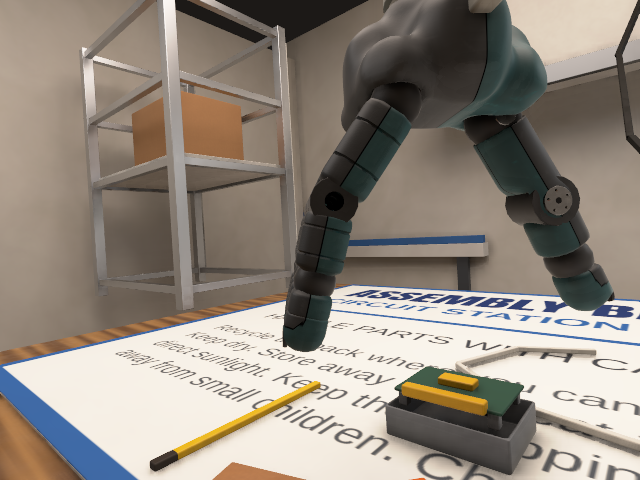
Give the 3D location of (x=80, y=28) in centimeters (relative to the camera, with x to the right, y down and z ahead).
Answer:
(-110.6, -97.7, 180.5)

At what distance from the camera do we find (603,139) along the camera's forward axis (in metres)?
1.700

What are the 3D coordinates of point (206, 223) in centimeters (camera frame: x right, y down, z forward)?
(-66.1, -9.6, 227.5)

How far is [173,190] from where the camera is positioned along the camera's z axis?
120.7 cm

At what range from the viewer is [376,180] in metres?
0.201

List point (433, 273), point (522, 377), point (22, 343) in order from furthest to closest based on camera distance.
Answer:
1. point (433, 273)
2. point (22, 343)
3. point (522, 377)

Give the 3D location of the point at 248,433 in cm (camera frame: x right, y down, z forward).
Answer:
(-7.6, 20.7, 41.8)

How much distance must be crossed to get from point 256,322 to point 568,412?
0.682 metres

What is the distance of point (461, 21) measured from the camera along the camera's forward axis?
19.0 centimetres

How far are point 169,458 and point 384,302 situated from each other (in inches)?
32.54

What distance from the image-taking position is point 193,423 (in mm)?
448

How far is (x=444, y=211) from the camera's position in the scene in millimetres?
2185

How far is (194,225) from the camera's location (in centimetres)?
201.9

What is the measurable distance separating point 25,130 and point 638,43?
2.354 meters

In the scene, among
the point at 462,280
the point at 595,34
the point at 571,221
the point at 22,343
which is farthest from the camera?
the point at 462,280

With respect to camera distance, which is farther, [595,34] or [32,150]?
[32,150]

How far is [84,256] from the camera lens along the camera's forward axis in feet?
5.867

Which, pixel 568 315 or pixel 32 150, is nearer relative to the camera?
pixel 568 315

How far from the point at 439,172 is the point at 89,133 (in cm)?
173.1

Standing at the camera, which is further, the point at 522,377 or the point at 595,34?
the point at 595,34

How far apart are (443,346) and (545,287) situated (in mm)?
1475

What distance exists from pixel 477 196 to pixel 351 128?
2.044 metres

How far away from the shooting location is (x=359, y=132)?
19.4 cm
